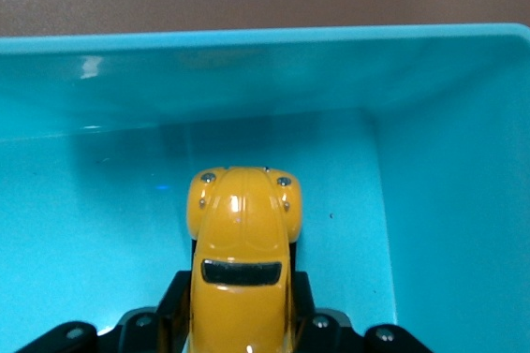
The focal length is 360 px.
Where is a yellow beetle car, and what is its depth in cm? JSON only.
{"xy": [242, 282], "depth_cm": 13.5}
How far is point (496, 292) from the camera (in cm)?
16.4
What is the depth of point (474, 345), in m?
0.18
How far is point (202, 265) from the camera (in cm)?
13.9
